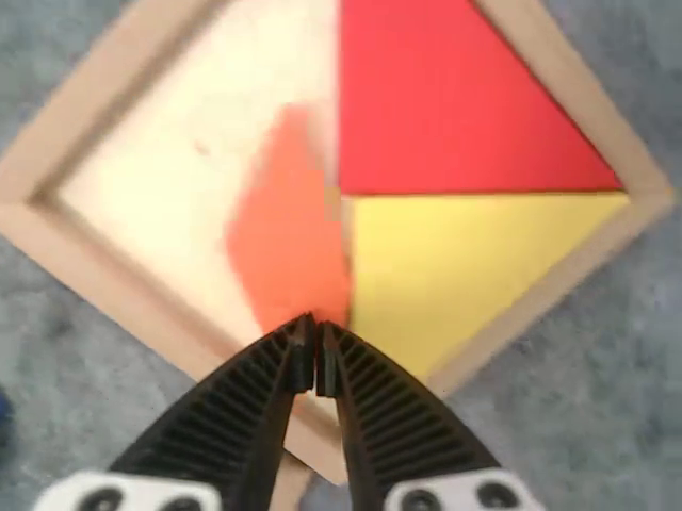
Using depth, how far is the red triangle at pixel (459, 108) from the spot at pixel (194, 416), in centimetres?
8.4
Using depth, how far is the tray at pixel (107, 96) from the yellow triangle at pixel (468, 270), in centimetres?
9.3
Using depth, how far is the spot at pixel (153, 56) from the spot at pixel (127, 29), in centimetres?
0.7
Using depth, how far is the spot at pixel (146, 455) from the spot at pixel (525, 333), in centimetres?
10.2
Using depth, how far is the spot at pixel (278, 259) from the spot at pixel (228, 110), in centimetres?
3.7
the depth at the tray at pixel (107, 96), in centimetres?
10.6
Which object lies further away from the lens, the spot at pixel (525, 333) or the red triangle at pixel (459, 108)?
spot at pixel (525, 333)
